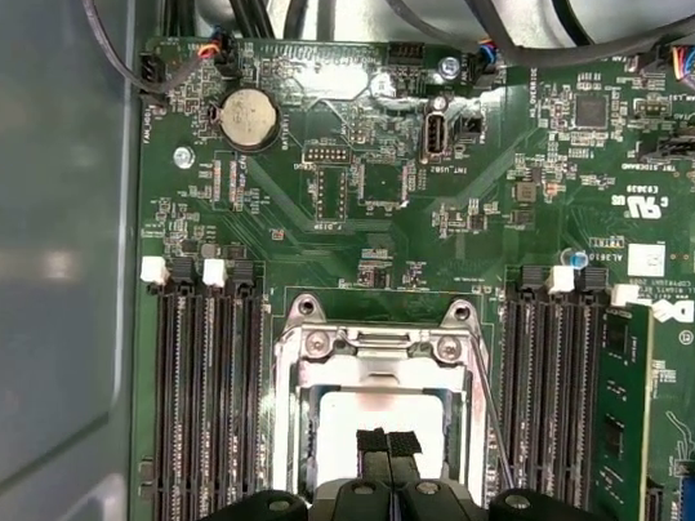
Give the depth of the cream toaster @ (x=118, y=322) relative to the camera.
no cream toaster in this image

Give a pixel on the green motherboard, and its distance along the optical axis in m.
(x=369, y=195), 0.184 m

